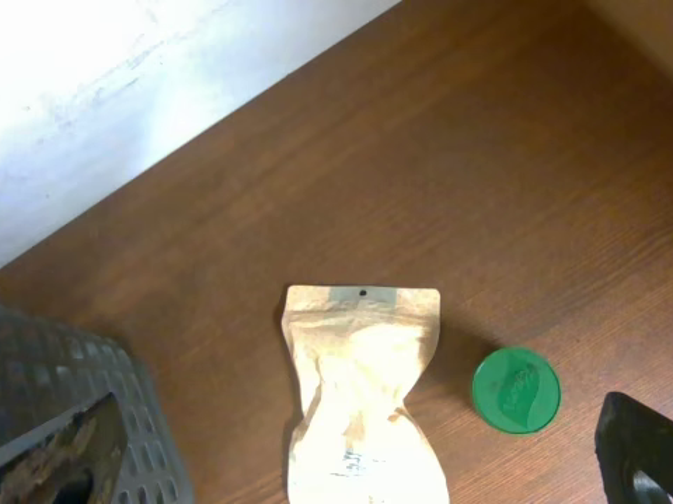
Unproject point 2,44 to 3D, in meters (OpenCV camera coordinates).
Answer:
(-0.275, -0.172, 0.390)

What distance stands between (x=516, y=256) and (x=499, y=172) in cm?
9.4

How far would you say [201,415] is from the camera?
0.482m

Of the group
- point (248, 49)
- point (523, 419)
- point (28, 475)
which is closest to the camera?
point (28, 475)

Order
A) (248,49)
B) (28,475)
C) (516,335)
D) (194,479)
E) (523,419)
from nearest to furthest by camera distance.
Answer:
(28,475), (523,419), (516,335), (194,479), (248,49)

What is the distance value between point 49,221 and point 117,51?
250 millimetres

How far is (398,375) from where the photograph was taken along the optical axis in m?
0.418

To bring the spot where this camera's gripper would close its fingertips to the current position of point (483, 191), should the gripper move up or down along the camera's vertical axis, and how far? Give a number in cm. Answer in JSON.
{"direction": "up", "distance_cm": 9.9}

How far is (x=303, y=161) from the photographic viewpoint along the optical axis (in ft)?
1.763

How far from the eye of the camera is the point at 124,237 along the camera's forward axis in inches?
22.40

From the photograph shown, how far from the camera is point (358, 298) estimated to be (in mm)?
463

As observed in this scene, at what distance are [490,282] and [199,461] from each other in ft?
1.131

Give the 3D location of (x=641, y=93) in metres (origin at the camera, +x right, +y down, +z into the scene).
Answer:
(0.326, -0.170, 0.461)

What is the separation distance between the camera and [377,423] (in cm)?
39.7

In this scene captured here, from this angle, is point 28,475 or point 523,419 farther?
point 523,419

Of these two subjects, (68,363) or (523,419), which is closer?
(523,419)

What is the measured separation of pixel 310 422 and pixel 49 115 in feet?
1.289

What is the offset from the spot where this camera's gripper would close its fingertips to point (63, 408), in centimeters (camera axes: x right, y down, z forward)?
(-20.7, 8.1, 25.2)

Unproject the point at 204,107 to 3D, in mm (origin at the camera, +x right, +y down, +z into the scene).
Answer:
(-157, -174, 553)

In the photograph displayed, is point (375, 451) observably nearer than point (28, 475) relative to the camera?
No

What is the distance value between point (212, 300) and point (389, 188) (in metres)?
0.233

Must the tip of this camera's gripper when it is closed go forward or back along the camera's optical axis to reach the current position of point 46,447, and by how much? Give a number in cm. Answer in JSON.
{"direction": "back", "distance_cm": 2.0}

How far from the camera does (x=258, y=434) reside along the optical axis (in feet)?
1.516

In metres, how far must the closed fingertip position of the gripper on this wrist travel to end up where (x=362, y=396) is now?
0.327

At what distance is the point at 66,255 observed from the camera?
1.908 feet

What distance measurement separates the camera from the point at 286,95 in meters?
0.570

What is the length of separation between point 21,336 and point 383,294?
30.4cm
